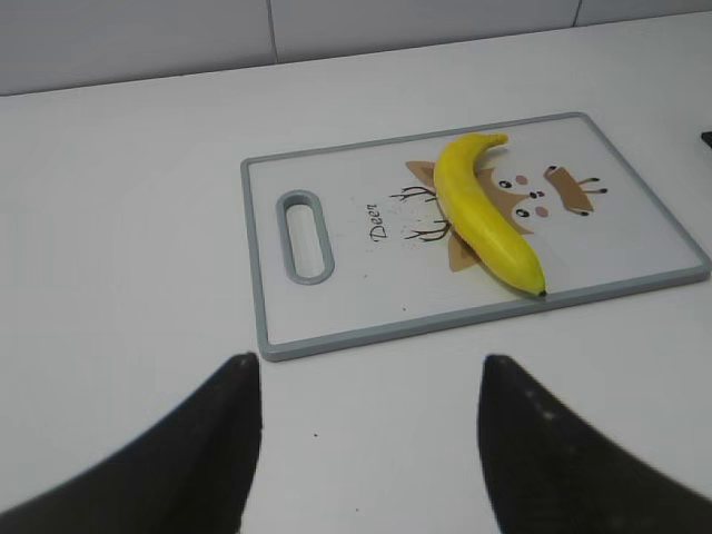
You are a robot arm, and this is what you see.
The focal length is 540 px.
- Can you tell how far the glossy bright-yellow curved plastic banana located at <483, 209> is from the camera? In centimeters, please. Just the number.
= 44.0
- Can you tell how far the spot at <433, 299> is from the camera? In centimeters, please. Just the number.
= 42.4
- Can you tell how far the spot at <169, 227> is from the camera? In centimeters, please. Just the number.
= 48.5
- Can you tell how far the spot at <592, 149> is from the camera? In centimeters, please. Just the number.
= 54.8
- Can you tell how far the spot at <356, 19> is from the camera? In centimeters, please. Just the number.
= 66.6
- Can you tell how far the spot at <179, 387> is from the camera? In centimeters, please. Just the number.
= 38.0
